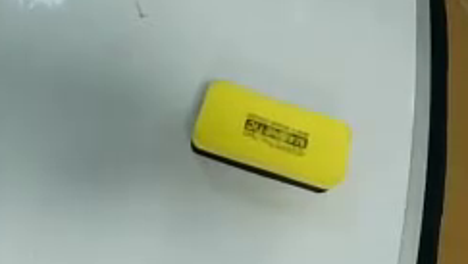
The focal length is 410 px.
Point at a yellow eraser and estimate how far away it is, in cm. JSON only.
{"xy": [249, 130], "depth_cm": 27.6}
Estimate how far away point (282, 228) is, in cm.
28.3
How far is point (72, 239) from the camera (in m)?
0.24
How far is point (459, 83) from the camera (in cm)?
145.0
